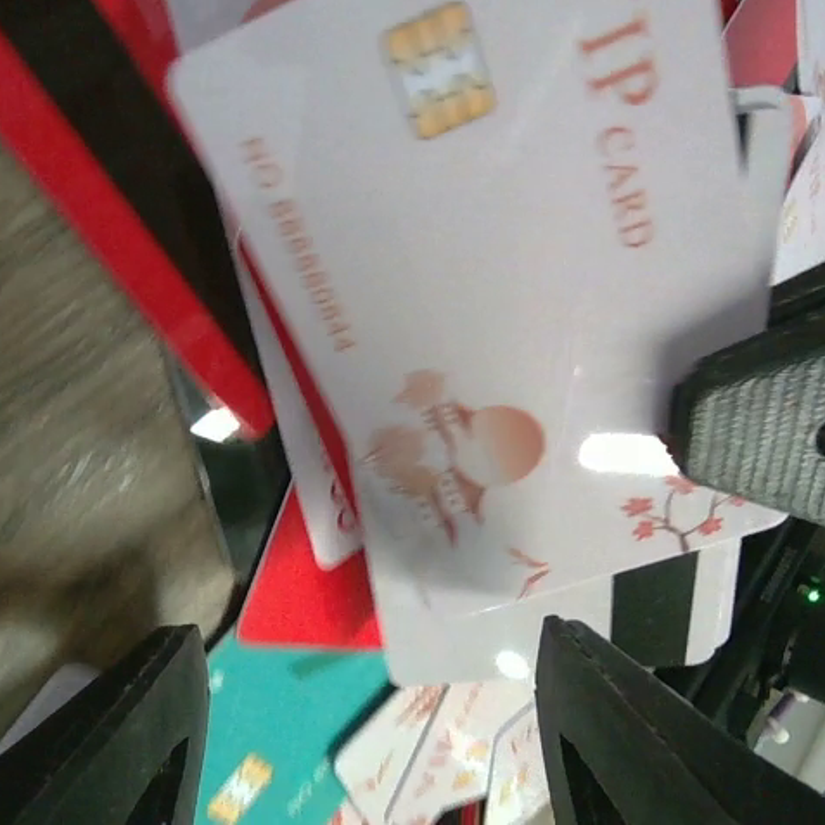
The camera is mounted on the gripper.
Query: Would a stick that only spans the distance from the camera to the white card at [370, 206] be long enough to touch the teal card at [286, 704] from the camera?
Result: No
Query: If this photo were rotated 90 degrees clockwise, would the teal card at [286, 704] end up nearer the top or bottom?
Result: Top
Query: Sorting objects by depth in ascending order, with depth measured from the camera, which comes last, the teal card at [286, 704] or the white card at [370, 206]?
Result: The teal card
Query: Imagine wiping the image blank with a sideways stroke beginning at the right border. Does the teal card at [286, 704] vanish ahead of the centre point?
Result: No
